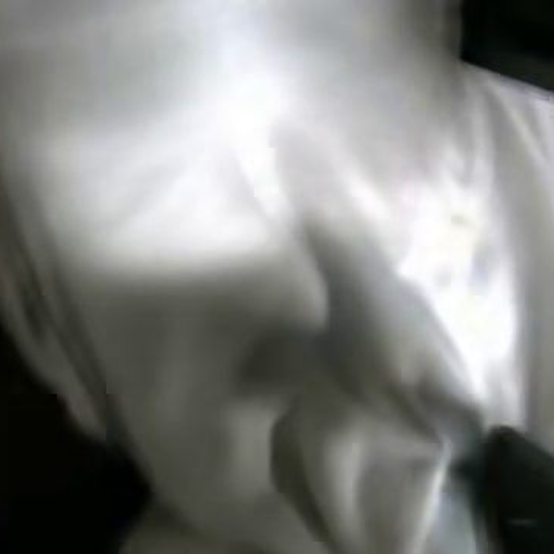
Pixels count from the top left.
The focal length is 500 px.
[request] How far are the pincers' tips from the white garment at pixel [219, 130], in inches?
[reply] Approximately 2.4 in.
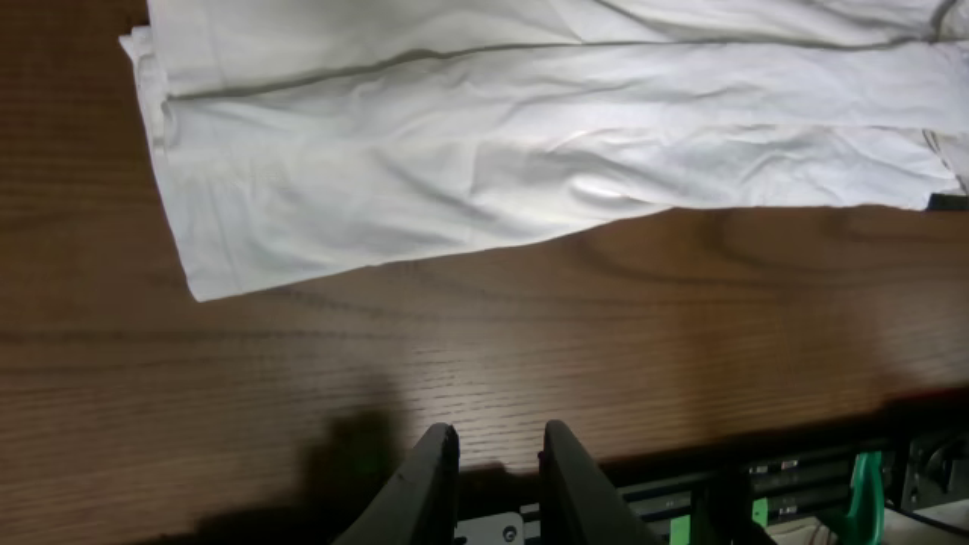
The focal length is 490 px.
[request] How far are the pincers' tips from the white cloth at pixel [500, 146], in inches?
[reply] Approximately 8.3 in.
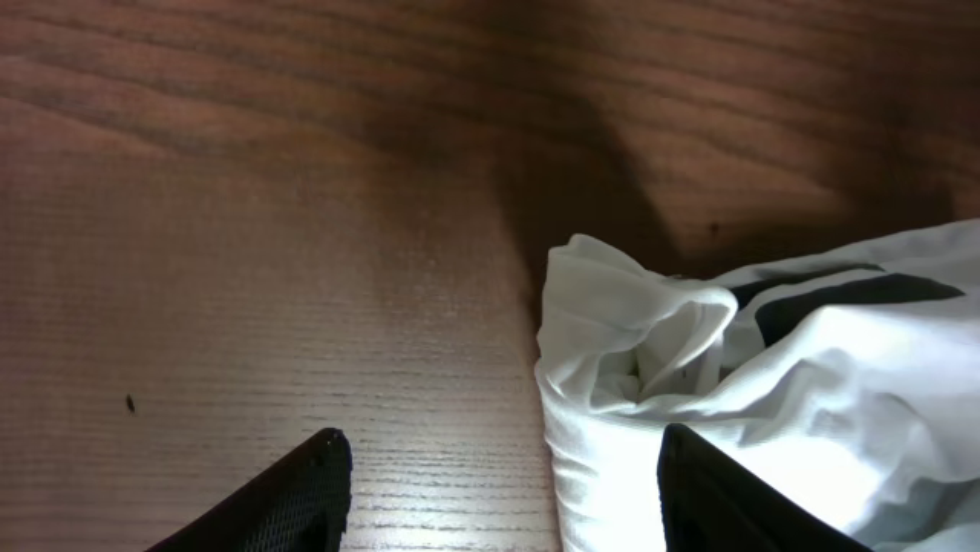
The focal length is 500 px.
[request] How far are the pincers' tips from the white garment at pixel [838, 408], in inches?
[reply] Approximately 4.6 in.
